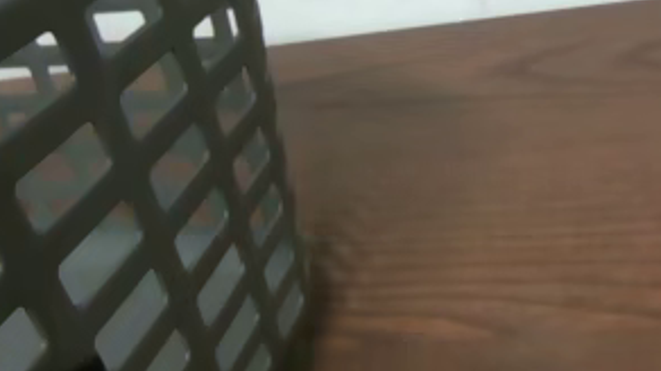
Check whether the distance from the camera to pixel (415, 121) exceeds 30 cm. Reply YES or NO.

YES.

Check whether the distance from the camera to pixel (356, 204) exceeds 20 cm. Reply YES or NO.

YES.

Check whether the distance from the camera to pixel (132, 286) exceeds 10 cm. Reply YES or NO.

YES.

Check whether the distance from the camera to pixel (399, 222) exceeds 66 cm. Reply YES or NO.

NO.

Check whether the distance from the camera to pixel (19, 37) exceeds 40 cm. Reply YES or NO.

NO.

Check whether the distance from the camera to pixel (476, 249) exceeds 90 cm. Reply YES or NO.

NO.

